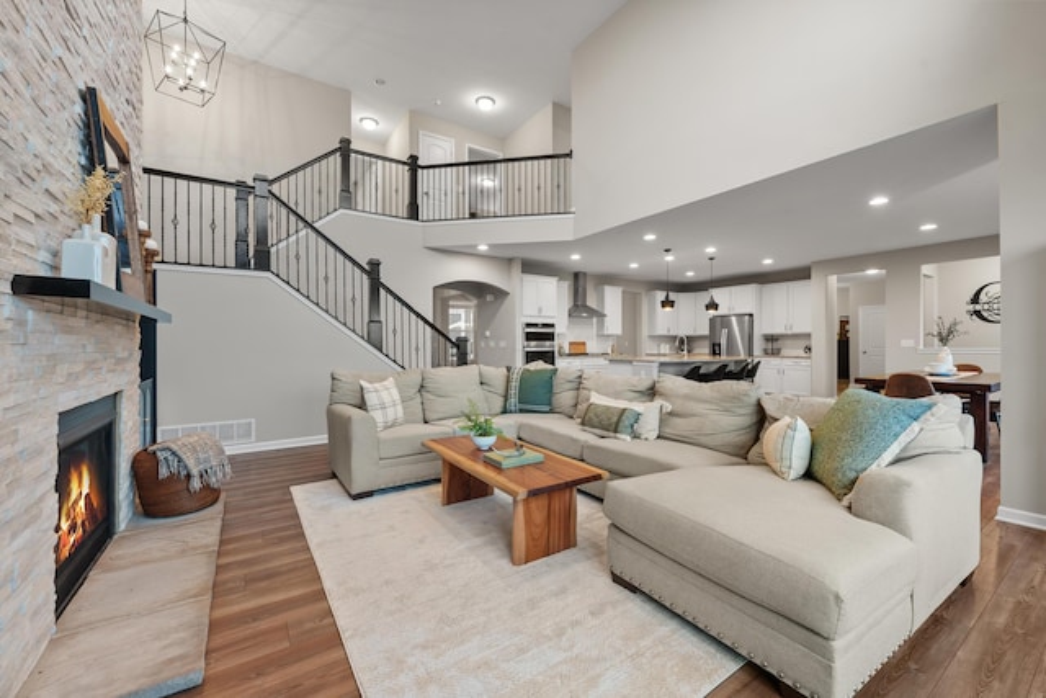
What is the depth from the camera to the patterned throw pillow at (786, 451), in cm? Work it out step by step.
Opposite edges: (786, 415), (786, 480)
Real size parallel to the image plane ≈ 32.4 cm
Apparent size = 480 − 415 = 65 px
Focal length ≈ 440 px
Depth = focal length × real size / apparent size = 440 × 32.4 / 65 = 219.3 cm
